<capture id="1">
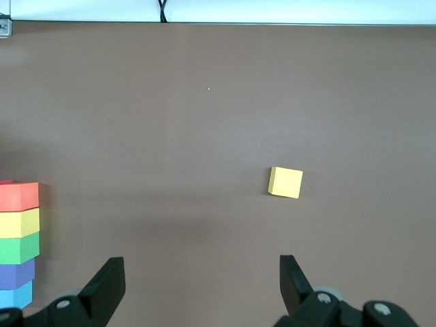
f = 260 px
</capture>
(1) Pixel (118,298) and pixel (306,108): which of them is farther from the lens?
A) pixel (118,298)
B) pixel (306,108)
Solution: B
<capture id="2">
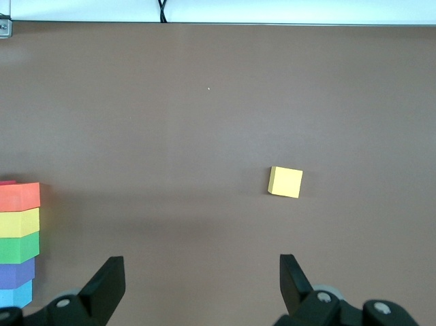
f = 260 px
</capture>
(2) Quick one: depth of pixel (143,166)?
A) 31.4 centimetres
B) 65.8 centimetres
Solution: B
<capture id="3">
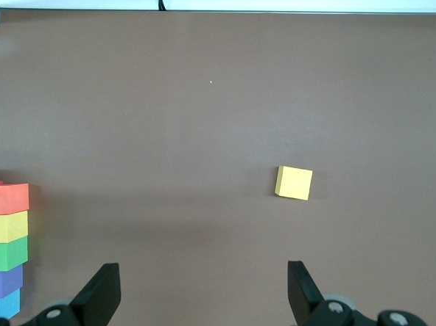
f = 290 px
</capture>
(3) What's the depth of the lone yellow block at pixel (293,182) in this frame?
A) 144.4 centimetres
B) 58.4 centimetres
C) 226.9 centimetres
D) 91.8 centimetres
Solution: B
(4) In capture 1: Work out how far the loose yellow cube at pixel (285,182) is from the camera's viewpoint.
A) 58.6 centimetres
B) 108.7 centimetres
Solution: A
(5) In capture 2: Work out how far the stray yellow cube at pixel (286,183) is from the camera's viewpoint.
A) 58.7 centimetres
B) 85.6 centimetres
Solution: A
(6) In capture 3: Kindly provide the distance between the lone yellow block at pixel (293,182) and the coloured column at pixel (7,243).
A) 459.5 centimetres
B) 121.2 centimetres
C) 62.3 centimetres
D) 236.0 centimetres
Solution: C
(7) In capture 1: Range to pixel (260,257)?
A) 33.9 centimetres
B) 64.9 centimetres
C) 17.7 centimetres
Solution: B
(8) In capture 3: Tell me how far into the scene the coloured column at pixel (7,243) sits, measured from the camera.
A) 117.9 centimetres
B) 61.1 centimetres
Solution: B
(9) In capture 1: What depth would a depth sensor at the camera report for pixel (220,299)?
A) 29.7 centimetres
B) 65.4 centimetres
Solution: B
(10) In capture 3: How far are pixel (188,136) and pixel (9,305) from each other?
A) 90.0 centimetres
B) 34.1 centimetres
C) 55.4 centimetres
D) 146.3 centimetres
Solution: C
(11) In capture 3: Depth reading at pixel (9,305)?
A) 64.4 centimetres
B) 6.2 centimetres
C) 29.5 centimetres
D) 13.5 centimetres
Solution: A
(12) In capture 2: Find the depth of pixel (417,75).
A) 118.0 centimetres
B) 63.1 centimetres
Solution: B
